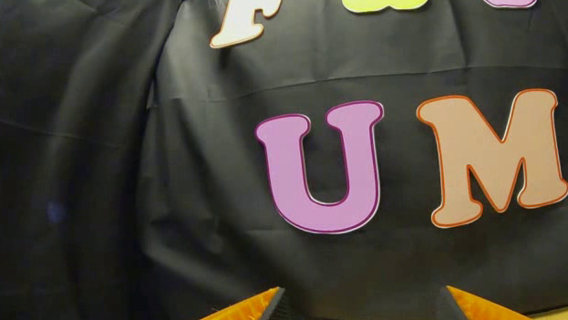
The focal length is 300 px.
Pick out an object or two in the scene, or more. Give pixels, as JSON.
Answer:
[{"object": "black cloth wall", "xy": [76, 148]}]

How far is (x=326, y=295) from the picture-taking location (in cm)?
66.1

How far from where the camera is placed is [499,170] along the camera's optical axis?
46.1cm

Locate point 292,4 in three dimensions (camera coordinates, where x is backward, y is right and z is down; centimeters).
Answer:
(-72.0, -0.8, -49.4)

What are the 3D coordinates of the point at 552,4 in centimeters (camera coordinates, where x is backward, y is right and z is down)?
(-41.5, 65.8, -49.8)

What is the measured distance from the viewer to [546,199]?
41.0cm

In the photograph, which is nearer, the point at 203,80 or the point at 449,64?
the point at 449,64

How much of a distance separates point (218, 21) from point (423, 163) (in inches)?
30.41

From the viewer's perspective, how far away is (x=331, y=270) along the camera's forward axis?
0.64m

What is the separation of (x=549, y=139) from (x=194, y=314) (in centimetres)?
108.7

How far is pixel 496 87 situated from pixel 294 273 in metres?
0.69

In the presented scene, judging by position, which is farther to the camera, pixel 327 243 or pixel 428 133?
pixel 327 243

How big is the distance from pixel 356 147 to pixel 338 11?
41.3 centimetres

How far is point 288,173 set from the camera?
0.67m

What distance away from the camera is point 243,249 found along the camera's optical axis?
735mm

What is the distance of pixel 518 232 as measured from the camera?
438 mm

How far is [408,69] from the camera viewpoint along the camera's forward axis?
1.856ft
